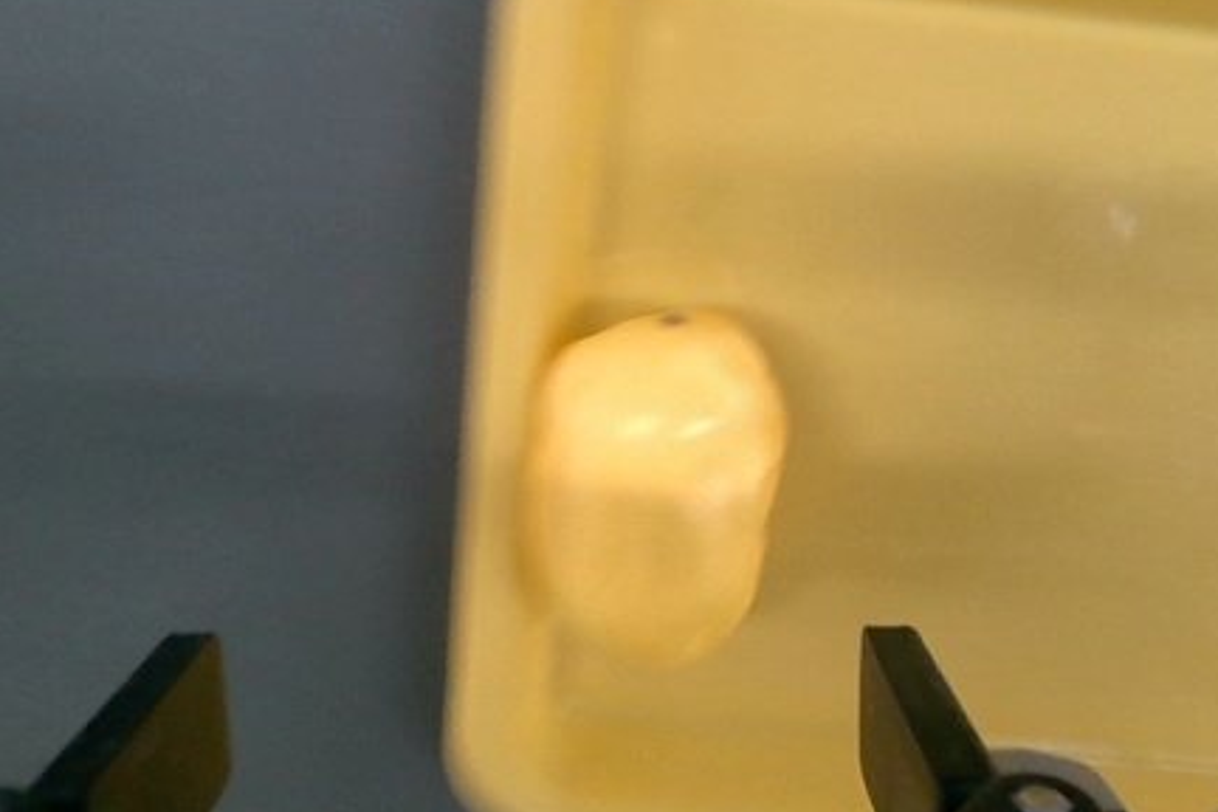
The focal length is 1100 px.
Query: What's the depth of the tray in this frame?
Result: About 30.3 centimetres.
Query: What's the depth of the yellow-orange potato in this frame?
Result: About 25.0 centimetres.
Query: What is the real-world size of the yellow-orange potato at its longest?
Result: About 8.6 centimetres.
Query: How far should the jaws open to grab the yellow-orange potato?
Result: About 6.0 centimetres.
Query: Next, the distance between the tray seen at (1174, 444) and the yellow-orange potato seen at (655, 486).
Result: About 15.6 centimetres.
